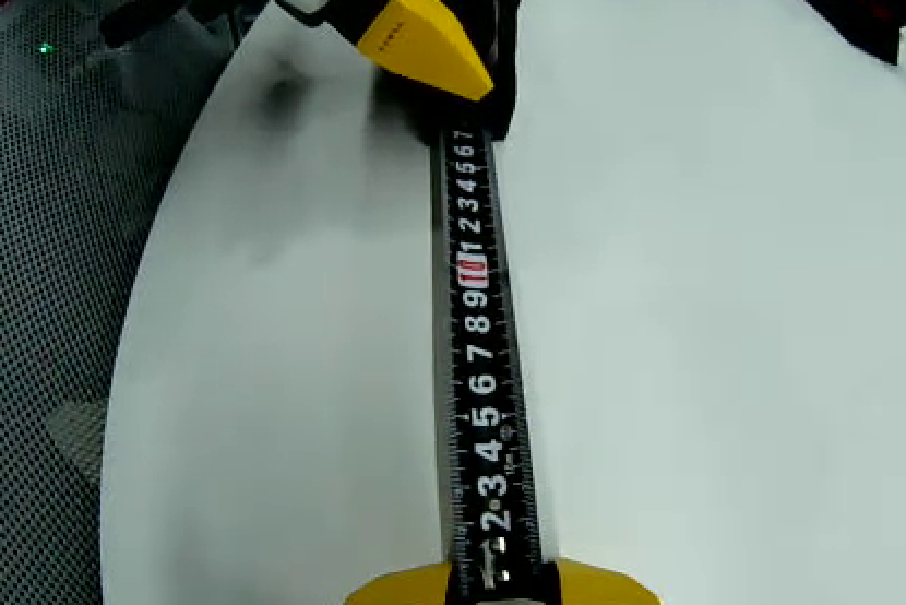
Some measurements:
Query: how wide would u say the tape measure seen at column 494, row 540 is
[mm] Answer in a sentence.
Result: Width-wise, the tape measure seen at column 494, row 540 comes in at 20 millimeters.
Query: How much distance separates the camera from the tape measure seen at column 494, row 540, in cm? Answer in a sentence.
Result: From the lens, the tape measure seen at column 494, row 540 is about 11 centimeters away.
